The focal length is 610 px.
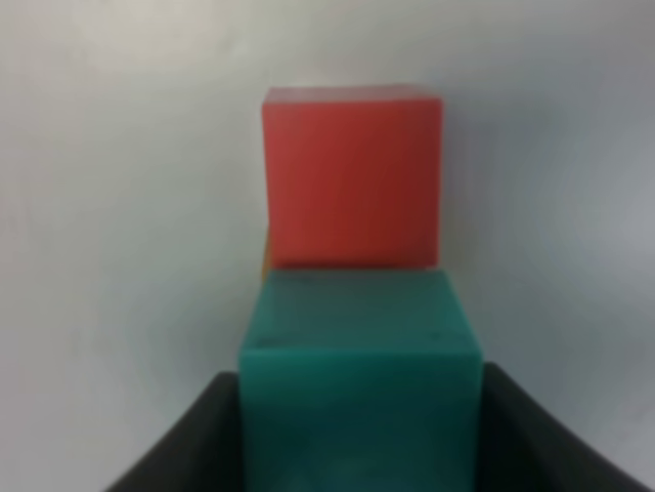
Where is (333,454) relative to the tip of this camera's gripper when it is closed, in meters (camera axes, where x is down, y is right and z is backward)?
(0.009, -0.003, -0.002)

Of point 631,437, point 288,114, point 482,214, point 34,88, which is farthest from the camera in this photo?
point 482,214

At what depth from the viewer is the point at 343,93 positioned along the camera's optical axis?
14.8cm

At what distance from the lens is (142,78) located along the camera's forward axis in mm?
163

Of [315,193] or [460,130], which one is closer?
[315,193]

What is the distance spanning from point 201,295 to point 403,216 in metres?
0.072

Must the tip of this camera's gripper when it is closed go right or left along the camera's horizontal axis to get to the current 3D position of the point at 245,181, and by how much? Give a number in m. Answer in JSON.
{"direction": "left", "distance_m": 0.027}

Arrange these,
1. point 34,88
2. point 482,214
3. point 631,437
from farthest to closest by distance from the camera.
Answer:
point 482,214 → point 34,88 → point 631,437

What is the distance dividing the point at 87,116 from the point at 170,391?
0.084 m

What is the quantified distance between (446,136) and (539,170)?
0.098 ft

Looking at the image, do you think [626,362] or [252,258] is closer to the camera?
[252,258]

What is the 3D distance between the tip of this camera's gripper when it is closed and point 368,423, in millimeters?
5

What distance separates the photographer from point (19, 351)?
181 mm

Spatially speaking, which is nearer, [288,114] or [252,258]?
[288,114]

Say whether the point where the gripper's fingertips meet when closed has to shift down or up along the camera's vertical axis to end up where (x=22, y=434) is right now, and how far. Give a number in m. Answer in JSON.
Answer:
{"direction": "down", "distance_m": 0.025}

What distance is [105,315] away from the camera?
0.181m

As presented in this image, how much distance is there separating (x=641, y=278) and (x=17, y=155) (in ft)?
0.607

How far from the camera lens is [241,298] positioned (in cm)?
18.3

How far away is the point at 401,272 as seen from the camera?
0.148m

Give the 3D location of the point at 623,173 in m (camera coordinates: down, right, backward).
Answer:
(-0.022, 0.088, -0.183)

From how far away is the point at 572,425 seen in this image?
0.671 ft

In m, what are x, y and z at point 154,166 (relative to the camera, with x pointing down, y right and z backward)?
(-0.023, -0.047, -0.170)

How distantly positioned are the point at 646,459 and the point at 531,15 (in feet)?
0.396

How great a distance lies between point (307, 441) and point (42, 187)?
0.336 feet

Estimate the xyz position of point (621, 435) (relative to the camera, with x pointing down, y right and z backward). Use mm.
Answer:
(30, 47, -100)

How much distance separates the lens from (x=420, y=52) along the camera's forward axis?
0.550 feet

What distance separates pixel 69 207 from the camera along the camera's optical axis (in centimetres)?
17.1
